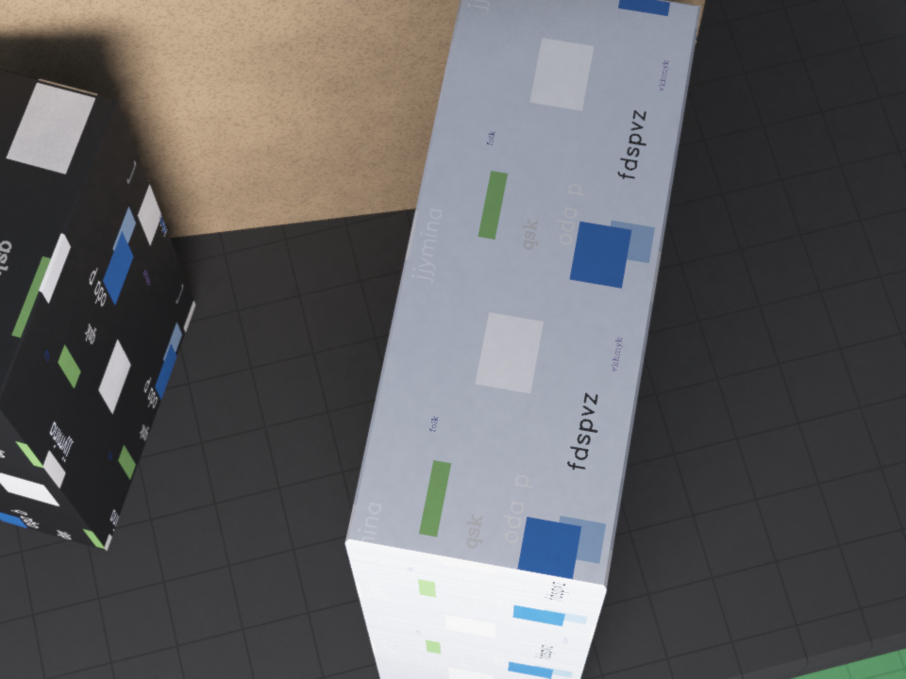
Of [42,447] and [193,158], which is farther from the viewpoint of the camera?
[193,158]

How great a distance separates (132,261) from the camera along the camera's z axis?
0.620 meters

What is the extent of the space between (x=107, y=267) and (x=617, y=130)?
176mm

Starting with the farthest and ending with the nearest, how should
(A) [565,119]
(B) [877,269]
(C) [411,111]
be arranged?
(B) [877,269] → (C) [411,111] → (A) [565,119]

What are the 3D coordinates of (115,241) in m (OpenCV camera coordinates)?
(-0.104, -0.030, 0.596)

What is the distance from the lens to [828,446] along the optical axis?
2.286 ft

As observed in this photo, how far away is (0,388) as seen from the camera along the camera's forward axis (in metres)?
0.529

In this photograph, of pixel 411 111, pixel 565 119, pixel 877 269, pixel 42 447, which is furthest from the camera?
pixel 877 269

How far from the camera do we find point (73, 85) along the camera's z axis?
608 millimetres

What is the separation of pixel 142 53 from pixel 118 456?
14.9 cm

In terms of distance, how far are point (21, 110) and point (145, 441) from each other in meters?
0.175

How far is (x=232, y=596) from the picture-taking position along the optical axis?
68.0cm

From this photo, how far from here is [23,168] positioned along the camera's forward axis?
0.552m

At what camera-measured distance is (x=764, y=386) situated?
0.705 m

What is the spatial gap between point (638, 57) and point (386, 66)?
12.8 cm

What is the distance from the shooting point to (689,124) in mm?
741

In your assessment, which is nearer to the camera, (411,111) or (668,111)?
(668,111)

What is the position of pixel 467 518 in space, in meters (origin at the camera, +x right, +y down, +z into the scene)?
(0.004, 0.044, 0.473)

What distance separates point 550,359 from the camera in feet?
1.598

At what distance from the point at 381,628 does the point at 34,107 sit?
183 mm

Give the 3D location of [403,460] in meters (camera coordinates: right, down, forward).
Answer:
(-0.012, 0.030, 0.478)

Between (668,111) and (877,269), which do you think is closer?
(668,111)

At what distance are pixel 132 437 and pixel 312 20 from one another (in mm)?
174
